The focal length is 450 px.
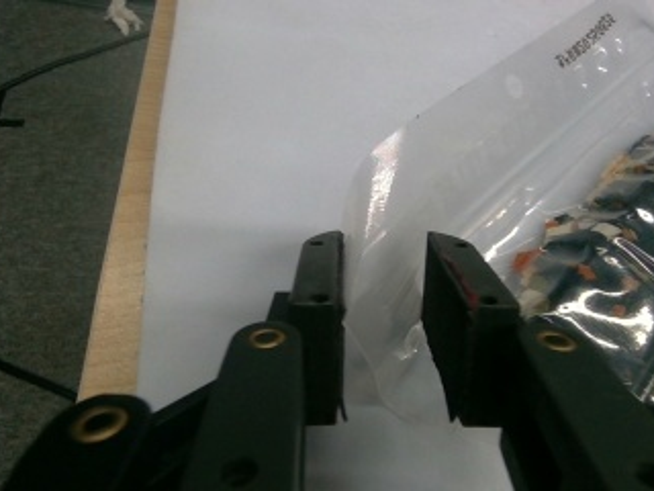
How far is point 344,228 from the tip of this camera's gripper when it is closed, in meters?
0.01

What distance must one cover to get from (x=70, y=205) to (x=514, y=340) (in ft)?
3.04

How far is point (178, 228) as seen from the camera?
122 millimetres

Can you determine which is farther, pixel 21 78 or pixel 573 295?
pixel 21 78

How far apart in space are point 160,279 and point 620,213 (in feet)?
0.42

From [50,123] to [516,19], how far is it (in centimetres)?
98.0

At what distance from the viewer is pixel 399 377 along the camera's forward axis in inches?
3.62

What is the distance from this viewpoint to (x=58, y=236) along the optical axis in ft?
2.64

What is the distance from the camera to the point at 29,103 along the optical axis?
93.5 centimetres

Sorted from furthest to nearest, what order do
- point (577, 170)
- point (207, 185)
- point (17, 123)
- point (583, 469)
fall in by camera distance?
point (17, 123) > point (577, 170) > point (207, 185) > point (583, 469)

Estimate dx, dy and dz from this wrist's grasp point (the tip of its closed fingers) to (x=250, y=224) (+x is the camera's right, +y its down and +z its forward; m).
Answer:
(-0.035, -0.014, 0.012)

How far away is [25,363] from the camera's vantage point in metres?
0.70

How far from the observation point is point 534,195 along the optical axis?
13.7 centimetres

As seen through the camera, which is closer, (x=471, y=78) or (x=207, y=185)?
(x=207, y=185)

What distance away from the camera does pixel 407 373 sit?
9.3cm

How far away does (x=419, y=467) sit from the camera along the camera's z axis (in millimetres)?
100

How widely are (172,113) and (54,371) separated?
709mm

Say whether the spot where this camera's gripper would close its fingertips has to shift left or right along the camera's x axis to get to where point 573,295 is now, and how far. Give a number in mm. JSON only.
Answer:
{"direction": "right", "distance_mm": 48}

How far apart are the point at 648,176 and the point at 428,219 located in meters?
0.08

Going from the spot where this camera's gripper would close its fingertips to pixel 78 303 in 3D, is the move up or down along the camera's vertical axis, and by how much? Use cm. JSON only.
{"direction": "down", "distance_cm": 9.0}

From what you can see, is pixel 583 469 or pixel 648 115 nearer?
pixel 583 469

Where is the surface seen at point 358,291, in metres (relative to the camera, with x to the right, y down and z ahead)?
(0.007, 0.010, 0.098)

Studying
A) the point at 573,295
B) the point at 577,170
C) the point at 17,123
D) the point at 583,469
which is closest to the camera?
the point at 583,469

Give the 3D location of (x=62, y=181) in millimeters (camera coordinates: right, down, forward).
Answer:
(-505, -123, 860)

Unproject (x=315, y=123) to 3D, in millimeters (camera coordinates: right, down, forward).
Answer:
(-4, -40, 148)

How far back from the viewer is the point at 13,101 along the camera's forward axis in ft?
3.05

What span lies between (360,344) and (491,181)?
0.07m
